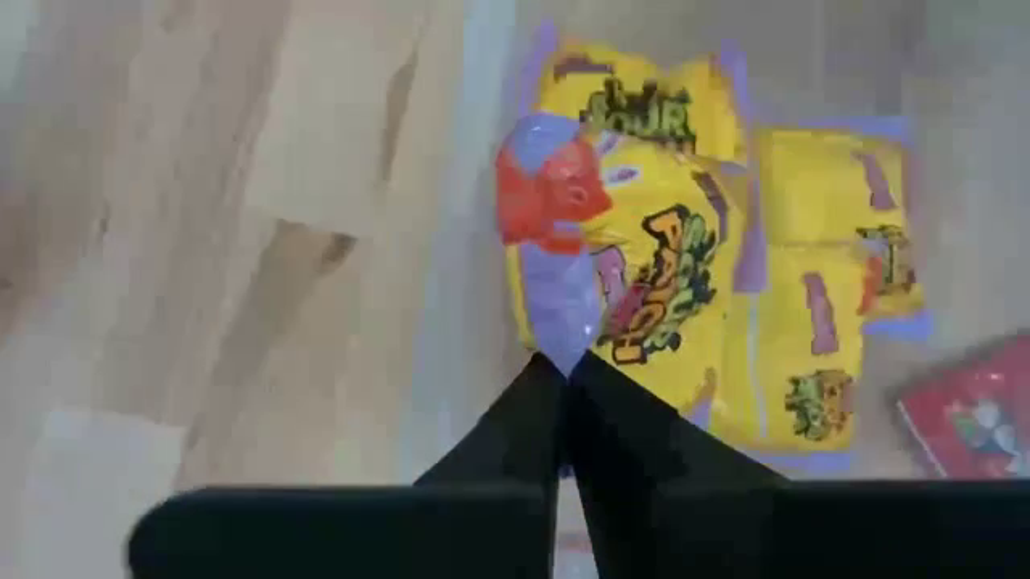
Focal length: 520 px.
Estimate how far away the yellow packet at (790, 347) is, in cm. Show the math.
Actual span ≈ 5.7 cm
Edge pixels: (778, 450), (802, 247)
Apparent span = sqrt((802 - 778)^2 + (450 - 247)^2) = 204 px
Depth = focal length * actual span / apparent span = 520 * 5.7 / 204 = 14.5 cm
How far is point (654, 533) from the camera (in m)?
0.06
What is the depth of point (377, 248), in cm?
17.4
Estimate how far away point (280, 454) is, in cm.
17.1
